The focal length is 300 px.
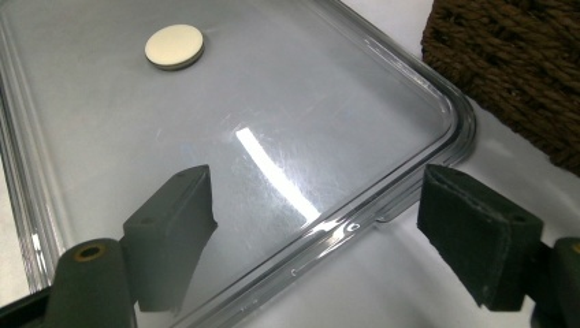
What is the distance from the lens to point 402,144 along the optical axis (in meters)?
0.138

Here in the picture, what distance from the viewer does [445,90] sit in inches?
5.86

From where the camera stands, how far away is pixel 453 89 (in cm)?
14.9

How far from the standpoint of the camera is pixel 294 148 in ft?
0.466

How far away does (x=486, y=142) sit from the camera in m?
0.136

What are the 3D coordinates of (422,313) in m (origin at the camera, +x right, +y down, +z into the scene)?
(0.047, 0.054, 0.105)

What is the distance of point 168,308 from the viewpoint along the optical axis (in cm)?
7.0

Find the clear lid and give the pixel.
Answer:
(287, 115)

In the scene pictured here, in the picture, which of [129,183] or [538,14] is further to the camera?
[129,183]

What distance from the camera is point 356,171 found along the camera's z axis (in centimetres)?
13.3

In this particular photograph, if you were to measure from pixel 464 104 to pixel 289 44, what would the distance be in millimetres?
101

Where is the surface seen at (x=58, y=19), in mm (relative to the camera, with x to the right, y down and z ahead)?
(-163, -101, 208)

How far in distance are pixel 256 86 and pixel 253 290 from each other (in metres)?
0.103

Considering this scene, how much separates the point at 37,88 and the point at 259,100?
137 mm

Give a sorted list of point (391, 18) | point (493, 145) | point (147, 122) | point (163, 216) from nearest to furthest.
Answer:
point (163, 216)
point (493, 145)
point (147, 122)
point (391, 18)

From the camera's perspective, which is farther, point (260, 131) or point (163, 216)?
point (260, 131)

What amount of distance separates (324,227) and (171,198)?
67 mm

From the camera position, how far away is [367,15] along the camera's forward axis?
0.186 meters
